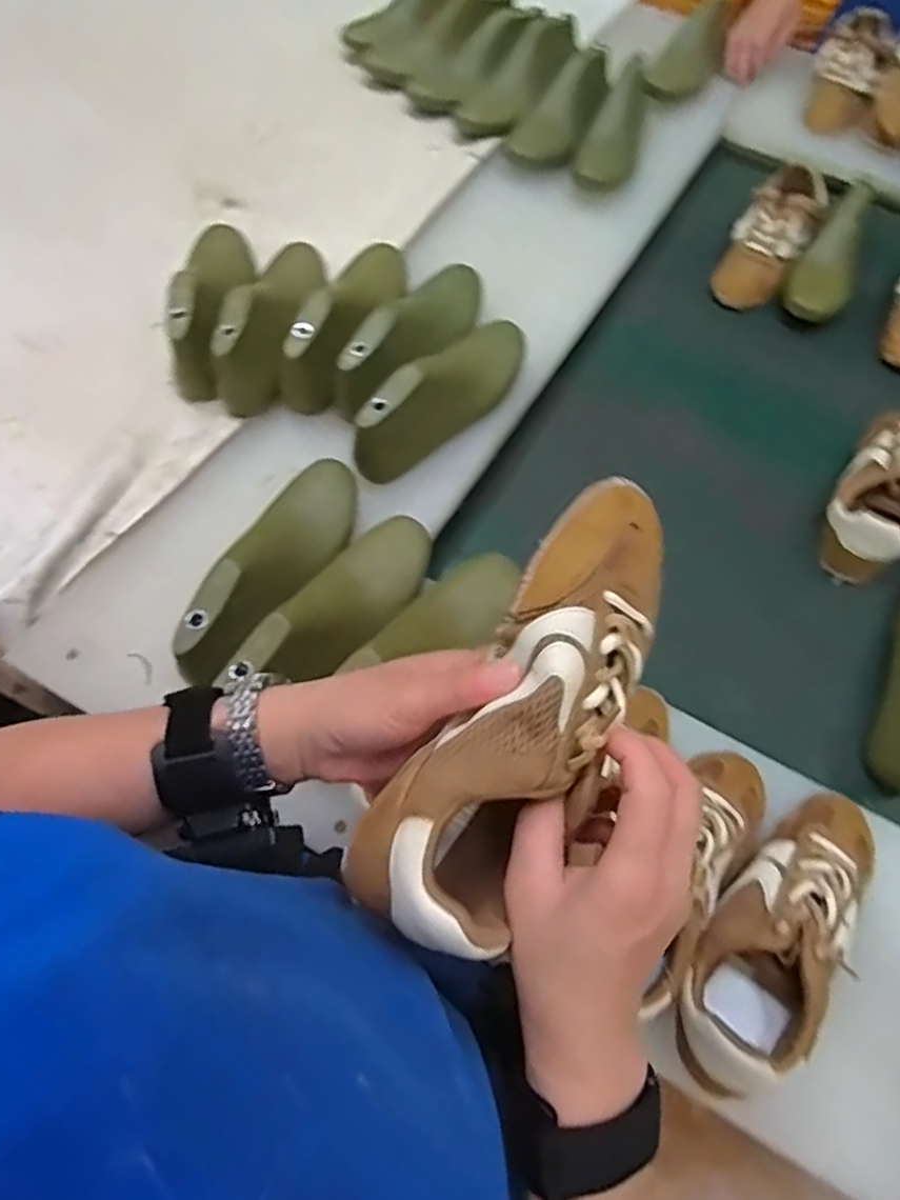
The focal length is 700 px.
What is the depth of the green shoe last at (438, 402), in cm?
68.2
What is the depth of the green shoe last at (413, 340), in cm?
71.7
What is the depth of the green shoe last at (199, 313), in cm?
73.1
